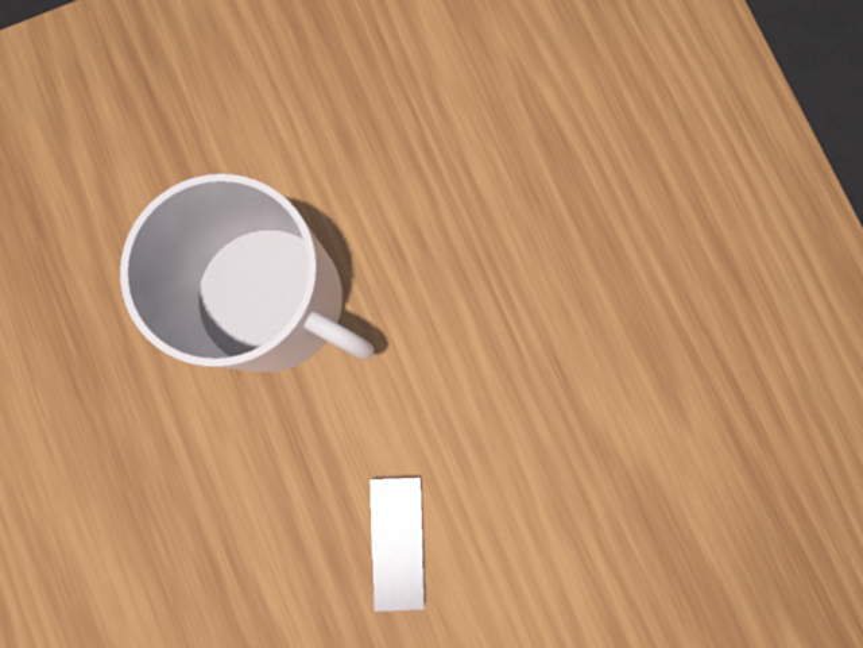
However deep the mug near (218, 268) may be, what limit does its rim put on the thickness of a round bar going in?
Roughly 3.4 inches

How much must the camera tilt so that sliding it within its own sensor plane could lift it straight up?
Roughly 84°

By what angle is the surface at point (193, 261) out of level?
Roughly 90°

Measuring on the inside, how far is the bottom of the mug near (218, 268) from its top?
Roughly 3.6 inches

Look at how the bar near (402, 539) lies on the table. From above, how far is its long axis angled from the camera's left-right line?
Roughly 88°

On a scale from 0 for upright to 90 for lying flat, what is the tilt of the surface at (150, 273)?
Roughly 0°

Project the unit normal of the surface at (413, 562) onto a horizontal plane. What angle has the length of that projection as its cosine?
Roughly 90°

